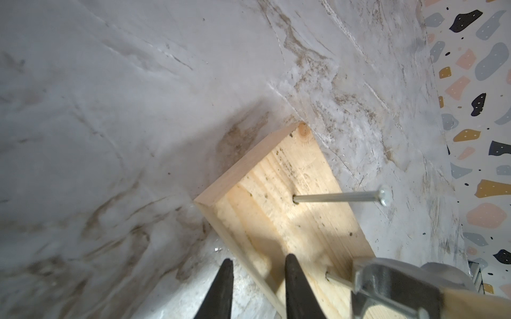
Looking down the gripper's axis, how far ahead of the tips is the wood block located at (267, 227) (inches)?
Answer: 0.3 in
